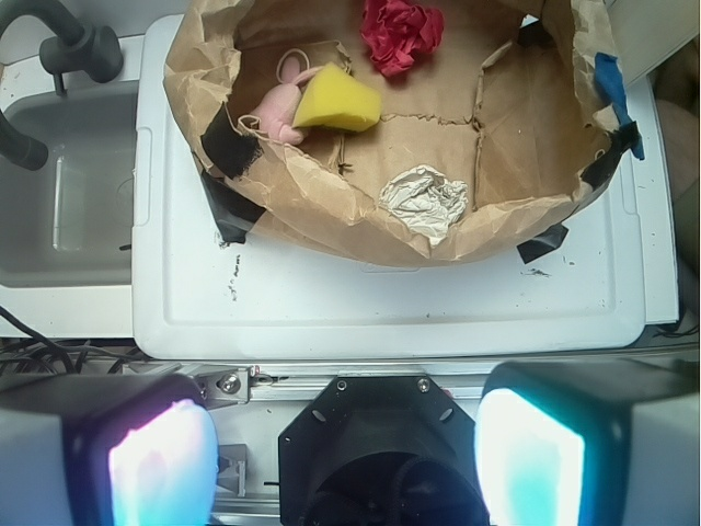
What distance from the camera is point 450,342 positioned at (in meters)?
0.266

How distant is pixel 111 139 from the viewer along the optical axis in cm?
36.6

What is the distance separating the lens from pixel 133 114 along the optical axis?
0.338 m

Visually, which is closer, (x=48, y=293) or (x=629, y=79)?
(x=629, y=79)

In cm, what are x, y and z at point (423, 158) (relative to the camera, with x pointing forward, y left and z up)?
(27.4, -6.9, 8.4)

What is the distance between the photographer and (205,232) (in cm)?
27.9

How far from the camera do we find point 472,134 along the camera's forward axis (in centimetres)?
27.4

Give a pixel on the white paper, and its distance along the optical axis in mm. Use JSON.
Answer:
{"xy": [426, 199], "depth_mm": 236}

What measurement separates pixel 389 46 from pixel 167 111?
7.23 inches

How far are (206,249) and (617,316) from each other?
320 millimetres

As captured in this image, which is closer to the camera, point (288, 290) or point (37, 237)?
point (288, 290)

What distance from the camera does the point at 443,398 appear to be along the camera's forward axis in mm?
230

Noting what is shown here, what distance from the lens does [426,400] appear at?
0.754 feet

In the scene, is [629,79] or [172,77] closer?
[172,77]

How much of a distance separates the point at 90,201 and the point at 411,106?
0.336 meters

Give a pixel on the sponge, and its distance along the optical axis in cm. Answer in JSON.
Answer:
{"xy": [337, 98], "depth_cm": 23.7}

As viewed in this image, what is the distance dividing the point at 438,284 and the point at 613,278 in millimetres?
139

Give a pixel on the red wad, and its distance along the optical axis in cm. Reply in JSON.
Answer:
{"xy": [402, 31], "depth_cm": 24.7}

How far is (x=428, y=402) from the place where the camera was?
0.229 meters

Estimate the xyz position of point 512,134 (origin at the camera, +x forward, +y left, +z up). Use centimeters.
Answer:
(27.2, -13.8, 10.3)
